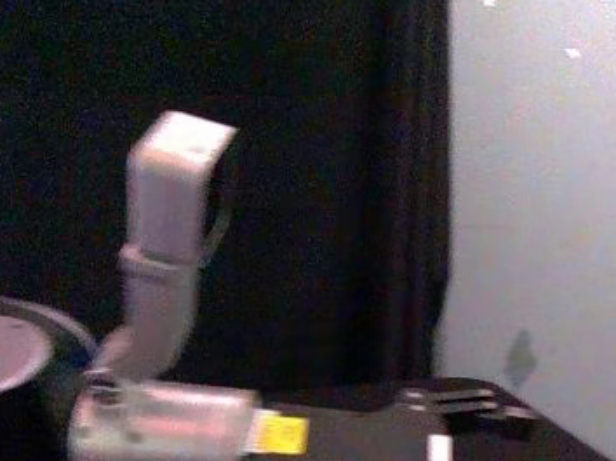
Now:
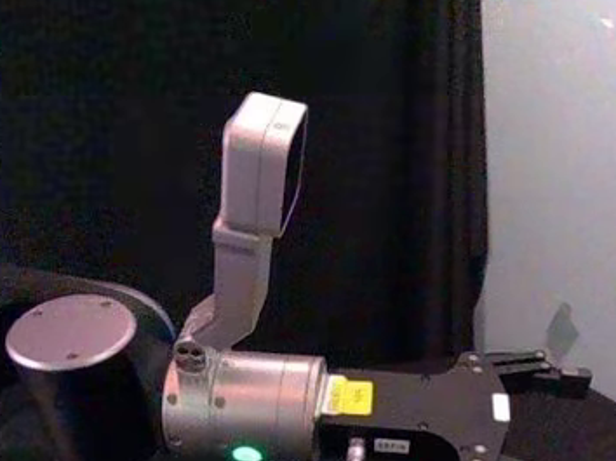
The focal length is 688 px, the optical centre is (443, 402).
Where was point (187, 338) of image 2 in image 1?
[100, 368]
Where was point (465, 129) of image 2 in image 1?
[430, 149]
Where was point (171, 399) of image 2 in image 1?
[82, 432]
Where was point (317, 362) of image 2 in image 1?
[247, 396]
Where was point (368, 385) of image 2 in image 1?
[299, 422]
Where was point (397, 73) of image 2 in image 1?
[363, 89]
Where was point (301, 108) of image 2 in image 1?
[224, 130]
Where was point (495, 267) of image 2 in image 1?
[456, 288]
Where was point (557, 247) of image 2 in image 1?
[518, 273]
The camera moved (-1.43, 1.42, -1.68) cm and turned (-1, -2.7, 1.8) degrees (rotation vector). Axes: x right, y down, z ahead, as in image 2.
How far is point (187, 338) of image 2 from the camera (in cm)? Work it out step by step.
Same point in image 1: (100, 368)
Lens distortion: small
Without the rotation = (100, 368) rotated by (1, 2.7, -1.8) degrees = (138, 367)
Parallax in x = 138 - 187 = -49 px
Pixels from centre = 138 - 443 = -305 px
Depth = (focal length * move right - pixels from centre * move ahead) / parallax = (688 * (-1.43) - (-305) * (-1.68)) / (-49) = (-983.84 - 512.4) / (-49) = -1496.24 / (-49) = 30.5 cm
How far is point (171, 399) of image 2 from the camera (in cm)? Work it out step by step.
Same point in image 1: (82, 432)
Lens distortion: small
Without the rotation = (82, 432) rotated by (1, 2.7, -1.8) degrees = (124, 430)
Parallax in x = 124 - 171 = -47 px
Pixels from centre = 124 - 443 = -319 px
Depth = (focal length * move right - pixels from centre * move ahead) / parallax = (688 * (-1.43) - (-319) * (-1.68)) / (-47) = (-983.84 - 535.92) / (-47) = -1519.76 / (-47) = 32.3 cm
